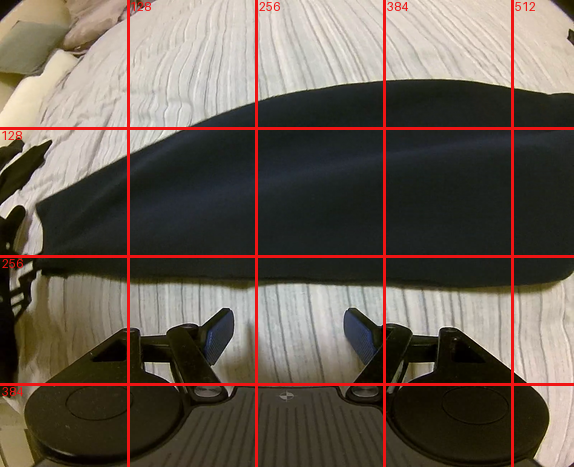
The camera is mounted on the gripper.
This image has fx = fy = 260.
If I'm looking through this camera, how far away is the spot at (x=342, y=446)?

1.8 inches

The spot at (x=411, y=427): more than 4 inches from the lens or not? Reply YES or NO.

NO

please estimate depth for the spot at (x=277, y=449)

1.8 inches

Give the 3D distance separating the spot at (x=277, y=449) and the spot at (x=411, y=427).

1.2 inches

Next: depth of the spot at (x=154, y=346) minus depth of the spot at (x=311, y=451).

1.3 inches

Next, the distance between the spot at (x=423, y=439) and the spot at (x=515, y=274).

7.3 inches

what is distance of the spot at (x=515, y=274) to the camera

6.0 inches

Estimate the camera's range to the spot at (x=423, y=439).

1.7 inches

